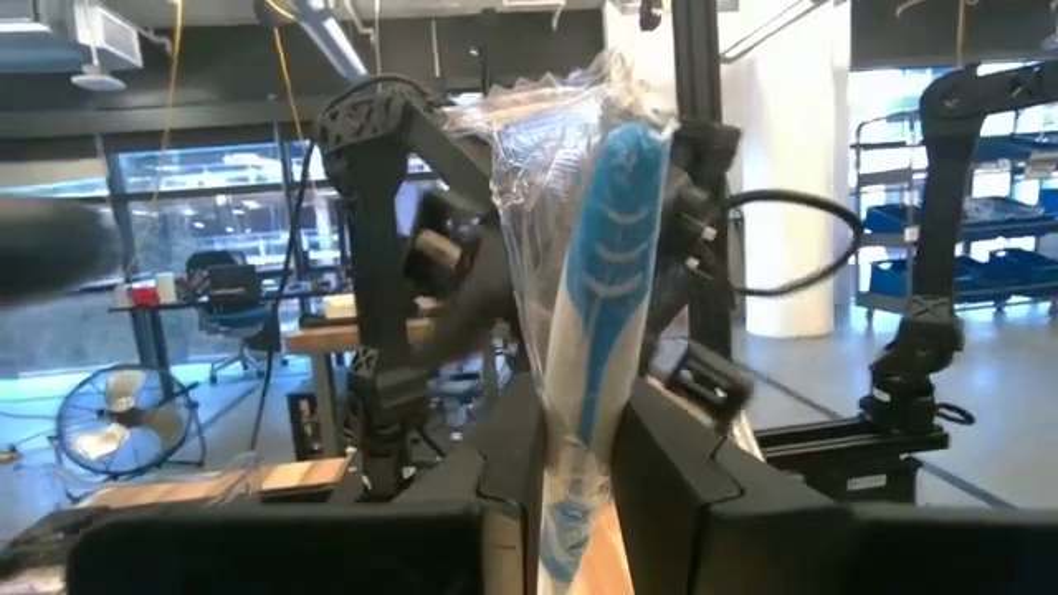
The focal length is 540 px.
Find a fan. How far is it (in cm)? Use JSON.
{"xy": [126, 418], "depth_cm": 275.9}
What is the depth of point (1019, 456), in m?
2.244
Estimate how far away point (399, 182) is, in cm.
51.3
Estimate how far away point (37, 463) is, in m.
2.851
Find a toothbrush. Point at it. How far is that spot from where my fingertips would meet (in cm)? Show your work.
Where the fingertips would meet: pixel (582, 396), depth ≈ 11.0 cm
Toothbrush: pixel (607, 275), depth ≈ 7.2 cm
Forward = object depth − fingertip depth = 7.2 − 11.0 = -3.8 cm
Right of the fingertips ≈ 0.0 cm
Down from the fingertips ≈ -2.3 cm
Distance = √(forward² + right² + down²) = √((-3.8)² + 0.0² + (-2.3)²) = 4.4 cm
